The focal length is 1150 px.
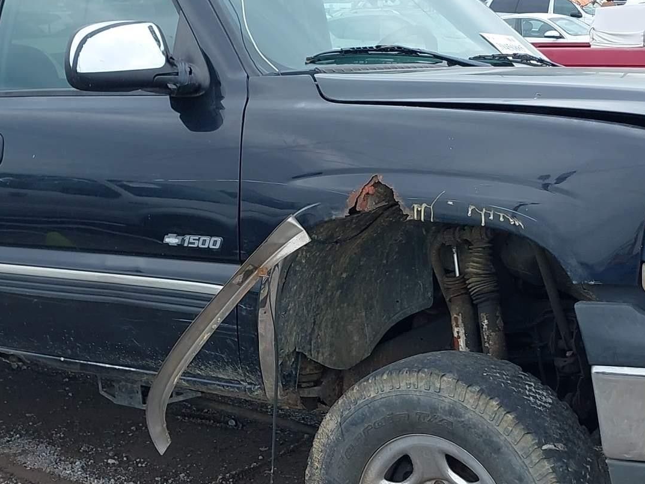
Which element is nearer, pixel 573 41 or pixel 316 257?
pixel 316 257

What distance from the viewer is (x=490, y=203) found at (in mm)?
2836

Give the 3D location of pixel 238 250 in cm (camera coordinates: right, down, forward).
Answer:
(-24, 2, 333)

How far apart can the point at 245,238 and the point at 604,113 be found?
108 cm

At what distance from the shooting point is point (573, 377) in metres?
3.43

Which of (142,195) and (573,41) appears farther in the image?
(573,41)

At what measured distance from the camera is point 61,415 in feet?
17.2

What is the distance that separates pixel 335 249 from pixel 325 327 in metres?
0.25

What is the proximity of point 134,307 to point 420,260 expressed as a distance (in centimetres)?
91

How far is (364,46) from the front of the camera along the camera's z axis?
12.1 feet

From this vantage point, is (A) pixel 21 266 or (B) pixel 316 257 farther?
(A) pixel 21 266

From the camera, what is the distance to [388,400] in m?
3.01

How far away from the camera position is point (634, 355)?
2.64 meters

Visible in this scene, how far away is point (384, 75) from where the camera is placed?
11.0ft

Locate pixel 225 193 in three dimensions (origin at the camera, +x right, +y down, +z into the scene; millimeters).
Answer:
(-280, -140, 3353)

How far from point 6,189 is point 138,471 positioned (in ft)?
4.26

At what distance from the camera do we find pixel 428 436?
116 inches

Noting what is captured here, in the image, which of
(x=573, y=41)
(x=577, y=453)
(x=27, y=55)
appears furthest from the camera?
(x=573, y=41)

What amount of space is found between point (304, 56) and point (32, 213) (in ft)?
3.47

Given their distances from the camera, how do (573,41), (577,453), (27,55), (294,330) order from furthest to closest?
(573,41) → (27,55) → (294,330) → (577,453)

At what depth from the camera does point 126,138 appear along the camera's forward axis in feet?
11.7

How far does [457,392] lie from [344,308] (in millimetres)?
633

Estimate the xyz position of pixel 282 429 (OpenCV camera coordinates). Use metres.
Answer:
(-0.15, 0.70, 4.26)
